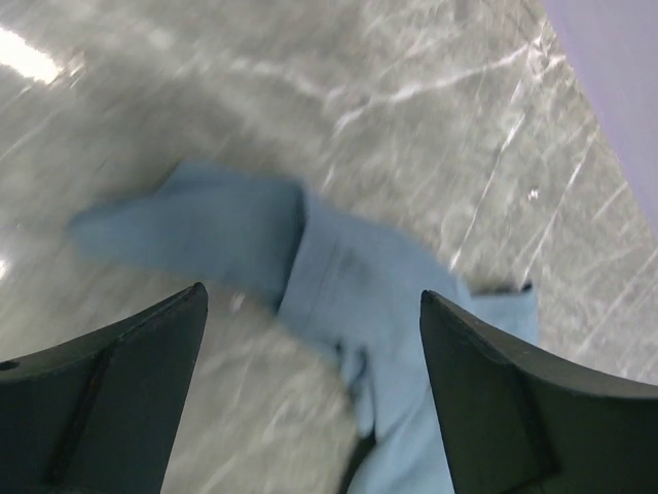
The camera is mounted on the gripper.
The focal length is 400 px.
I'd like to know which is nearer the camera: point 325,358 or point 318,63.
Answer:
Point 318,63.
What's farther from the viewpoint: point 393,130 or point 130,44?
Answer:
Point 393,130.
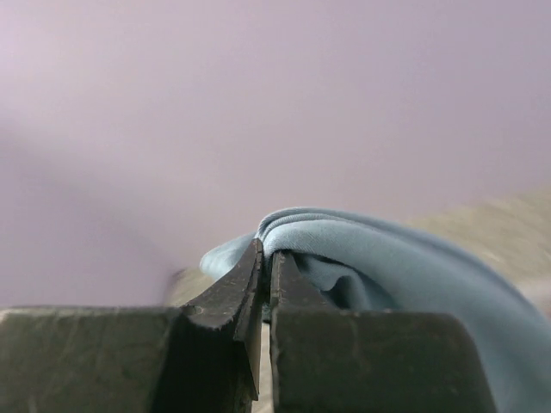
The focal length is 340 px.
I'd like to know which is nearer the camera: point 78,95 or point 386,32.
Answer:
Point 386,32.
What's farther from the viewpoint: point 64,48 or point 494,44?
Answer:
Point 64,48.
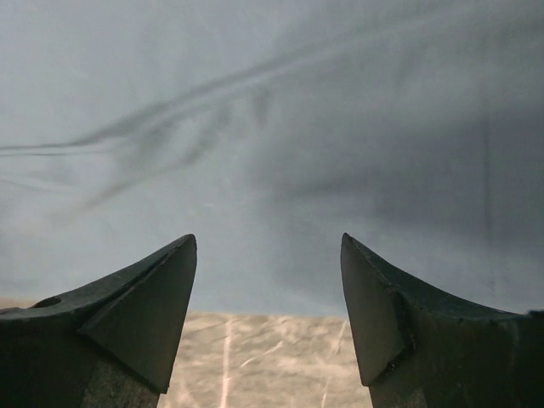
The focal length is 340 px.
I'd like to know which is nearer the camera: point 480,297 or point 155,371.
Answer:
Point 155,371.
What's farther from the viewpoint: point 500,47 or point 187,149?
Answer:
Point 187,149.
